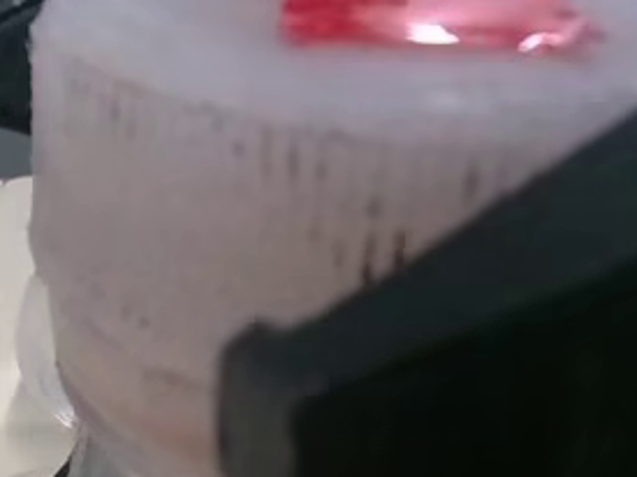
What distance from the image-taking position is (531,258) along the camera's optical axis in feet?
0.15

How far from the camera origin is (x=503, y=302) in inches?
1.71

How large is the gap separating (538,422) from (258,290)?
22 millimetres

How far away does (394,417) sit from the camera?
0.04 meters

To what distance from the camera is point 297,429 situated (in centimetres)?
4.5

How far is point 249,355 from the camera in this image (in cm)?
5.1

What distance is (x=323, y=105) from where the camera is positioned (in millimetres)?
55

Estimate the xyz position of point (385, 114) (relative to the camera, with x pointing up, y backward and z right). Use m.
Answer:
(0.007, -0.054, 0.004)

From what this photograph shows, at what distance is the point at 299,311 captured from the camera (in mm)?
58

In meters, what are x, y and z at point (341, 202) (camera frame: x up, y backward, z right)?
(0.002, -0.056, 0.001)

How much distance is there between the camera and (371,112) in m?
0.06

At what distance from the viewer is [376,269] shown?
56 millimetres

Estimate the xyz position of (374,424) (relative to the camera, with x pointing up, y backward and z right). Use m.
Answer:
(-0.009, -0.045, 0.003)

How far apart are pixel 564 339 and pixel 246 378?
17 mm
